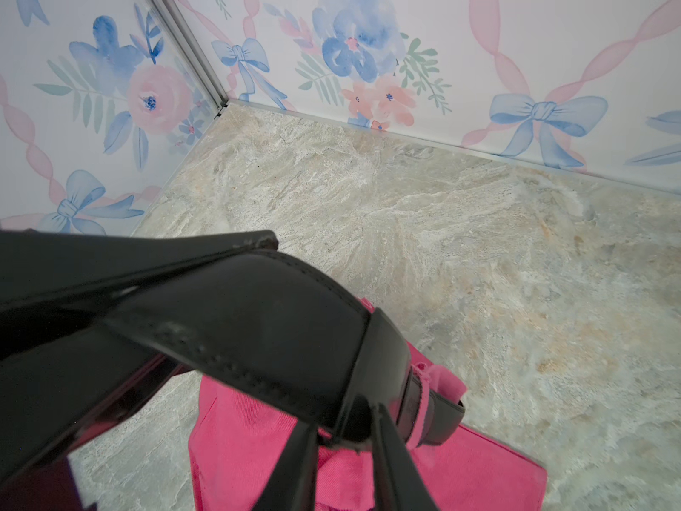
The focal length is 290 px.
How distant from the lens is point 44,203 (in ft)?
1.68

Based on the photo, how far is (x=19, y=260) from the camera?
6.3 centimetres

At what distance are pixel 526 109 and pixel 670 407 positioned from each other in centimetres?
39.5

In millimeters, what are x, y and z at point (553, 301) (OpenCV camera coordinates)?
(291, 58, 380)

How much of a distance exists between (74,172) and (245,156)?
0.973 feet

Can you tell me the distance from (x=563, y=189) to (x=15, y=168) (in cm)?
86.9

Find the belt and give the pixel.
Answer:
[268,337]

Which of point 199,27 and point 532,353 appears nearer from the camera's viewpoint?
point 532,353

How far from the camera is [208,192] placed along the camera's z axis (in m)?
0.59

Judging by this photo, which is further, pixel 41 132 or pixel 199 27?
pixel 199 27

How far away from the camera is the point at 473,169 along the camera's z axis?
0.49m

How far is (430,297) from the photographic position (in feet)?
1.36

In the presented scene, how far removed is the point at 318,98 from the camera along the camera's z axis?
0.59 metres

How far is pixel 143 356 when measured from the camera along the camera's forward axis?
0.229 feet

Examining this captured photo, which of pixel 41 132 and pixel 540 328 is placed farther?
pixel 41 132

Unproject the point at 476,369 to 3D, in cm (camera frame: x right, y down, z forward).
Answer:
(17.7, 13.8, 36.5)

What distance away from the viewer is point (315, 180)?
546 mm
